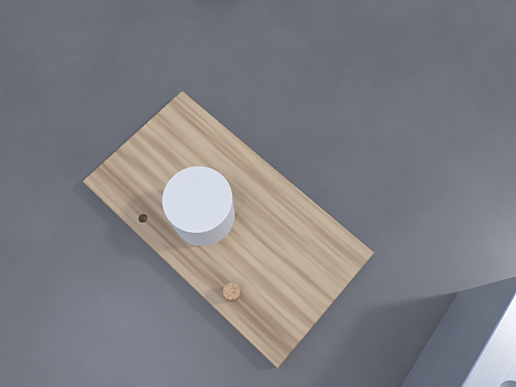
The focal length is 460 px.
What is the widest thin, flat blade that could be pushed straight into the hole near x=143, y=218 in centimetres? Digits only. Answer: 0.5
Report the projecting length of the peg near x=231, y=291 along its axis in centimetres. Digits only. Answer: 1.2
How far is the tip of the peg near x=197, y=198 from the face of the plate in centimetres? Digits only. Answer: 3.2
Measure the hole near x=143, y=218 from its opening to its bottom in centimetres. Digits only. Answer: 0.7
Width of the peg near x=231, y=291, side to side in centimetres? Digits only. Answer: 0.9
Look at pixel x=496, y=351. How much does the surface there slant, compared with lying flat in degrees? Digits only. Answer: 0
